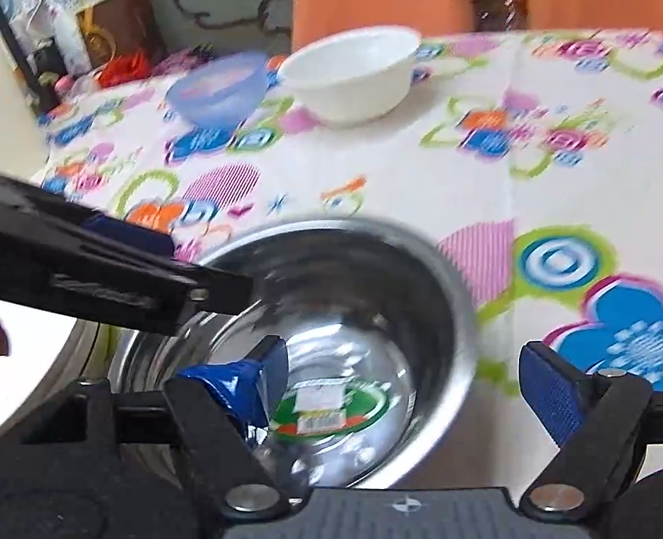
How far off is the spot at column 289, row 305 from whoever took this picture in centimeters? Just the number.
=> 21.6
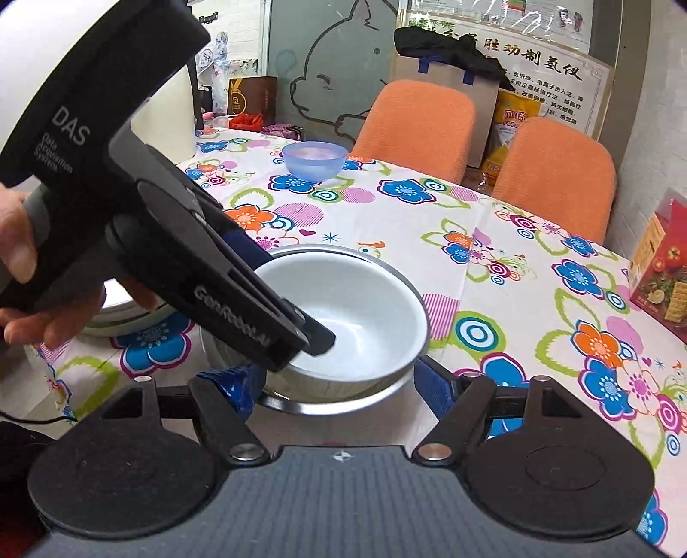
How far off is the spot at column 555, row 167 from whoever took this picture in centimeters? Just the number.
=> 72.5
